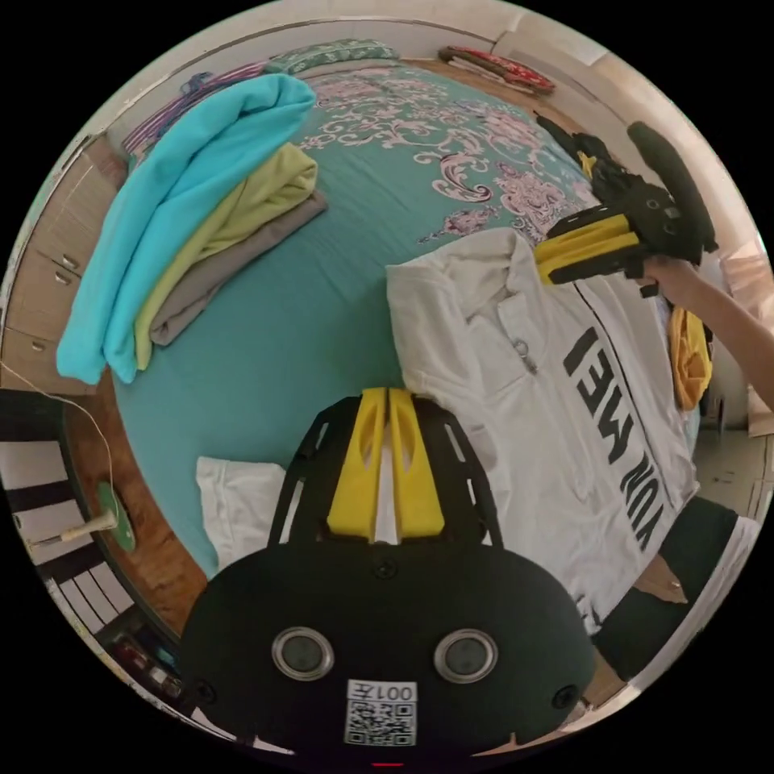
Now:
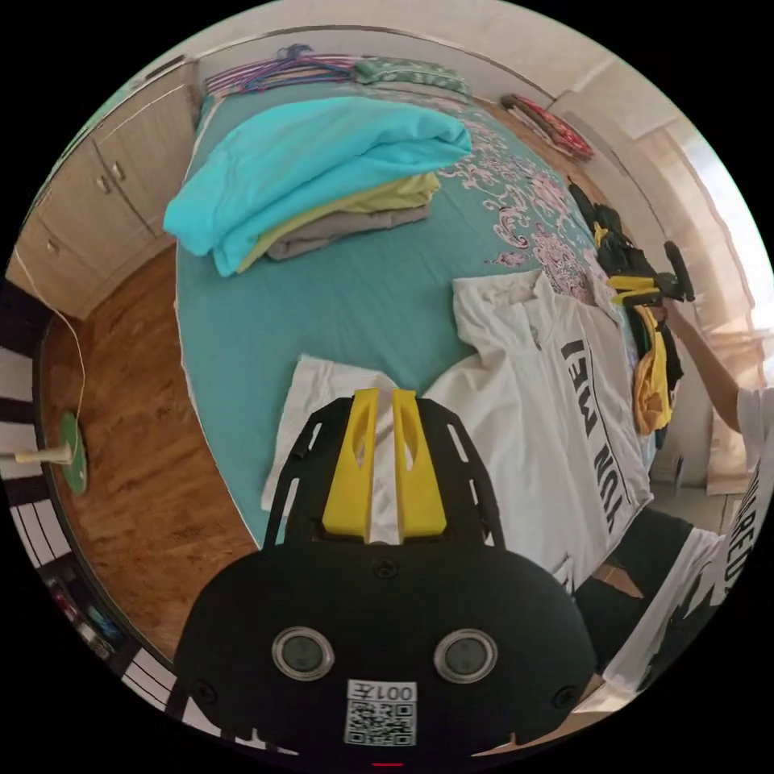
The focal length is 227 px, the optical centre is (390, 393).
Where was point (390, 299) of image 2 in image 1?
[283, 349]
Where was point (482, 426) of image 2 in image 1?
hidden
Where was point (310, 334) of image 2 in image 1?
[210, 422]
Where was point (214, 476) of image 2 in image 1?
hidden
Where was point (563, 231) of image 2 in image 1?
[540, 167]
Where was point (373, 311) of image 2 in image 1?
[265, 374]
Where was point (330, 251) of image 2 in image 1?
[213, 308]
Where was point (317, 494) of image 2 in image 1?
on the gripper
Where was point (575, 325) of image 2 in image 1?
[582, 293]
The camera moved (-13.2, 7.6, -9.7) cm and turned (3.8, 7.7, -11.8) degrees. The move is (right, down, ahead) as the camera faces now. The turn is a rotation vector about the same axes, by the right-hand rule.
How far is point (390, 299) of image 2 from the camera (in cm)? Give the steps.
Same point in image 1: (283, 349)
Lens distortion: too large to triangulate
Depth by eye ≈ 30.7 cm
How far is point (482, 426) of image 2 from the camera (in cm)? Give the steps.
Same point in image 1: hidden, so can't triangulate
Depth by eye ≈ 30.8 cm
